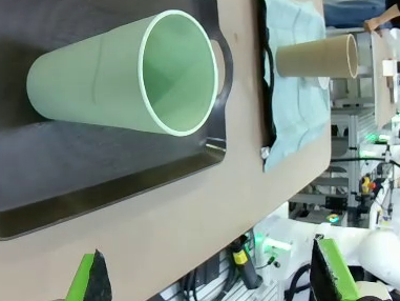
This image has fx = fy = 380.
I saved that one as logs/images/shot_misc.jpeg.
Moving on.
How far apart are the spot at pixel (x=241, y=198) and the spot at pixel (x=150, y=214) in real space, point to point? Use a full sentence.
The vector from the spot at pixel (x=241, y=198) to the spot at pixel (x=150, y=214) has a length of 24.2 cm.

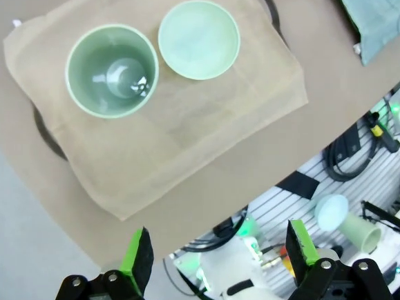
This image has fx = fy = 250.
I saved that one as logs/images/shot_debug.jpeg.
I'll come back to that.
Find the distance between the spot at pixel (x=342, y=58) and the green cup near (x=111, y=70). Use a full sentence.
The 3D distance between the spot at pixel (x=342, y=58) and the green cup near (x=111, y=70) comes to 43.5 cm.

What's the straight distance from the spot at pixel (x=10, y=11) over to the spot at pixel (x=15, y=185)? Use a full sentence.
The segment joining the spot at pixel (x=10, y=11) and the spot at pixel (x=15, y=185) has a length of 117.8 cm.

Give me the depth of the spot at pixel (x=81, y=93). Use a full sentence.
The distance from the camera to the spot at pixel (x=81, y=93) is 23.4 cm.

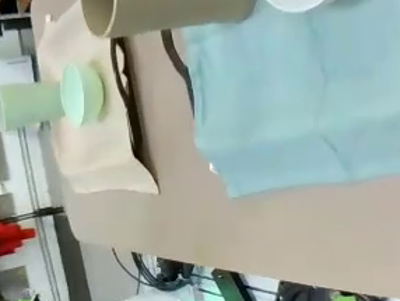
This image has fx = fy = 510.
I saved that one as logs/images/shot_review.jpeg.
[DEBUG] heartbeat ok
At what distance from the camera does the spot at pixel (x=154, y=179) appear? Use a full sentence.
From the lens, the spot at pixel (x=154, y=179) is about 76.9 cm away.

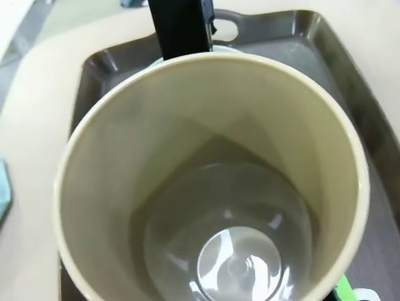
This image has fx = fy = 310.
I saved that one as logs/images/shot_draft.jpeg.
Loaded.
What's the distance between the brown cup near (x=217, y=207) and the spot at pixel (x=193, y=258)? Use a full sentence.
Going straight from the brown cup near (x=217, y=207) to the spot at pixel (x=193, y=258) covers 2.8 cm.

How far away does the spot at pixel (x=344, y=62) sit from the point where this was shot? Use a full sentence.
From the lens, the spot at pixel (x=344, y=62) is about 28.1 cm away.

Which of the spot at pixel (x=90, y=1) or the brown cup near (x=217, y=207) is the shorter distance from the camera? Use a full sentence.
In this photo, of the spot at pixel (x=90, y=1) and the brown cup near (x=217, y=207), the one closer to the camera is the brown cup near (x=217, y=207).

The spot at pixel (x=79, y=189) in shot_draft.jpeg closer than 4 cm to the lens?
no

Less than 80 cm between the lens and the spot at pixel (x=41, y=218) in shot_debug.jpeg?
no

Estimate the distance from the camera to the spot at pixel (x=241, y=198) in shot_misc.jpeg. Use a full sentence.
The spot at pixel (x=241, y=198) in shot_misc.jpeg has a depth from the camera of 68.5 cm.

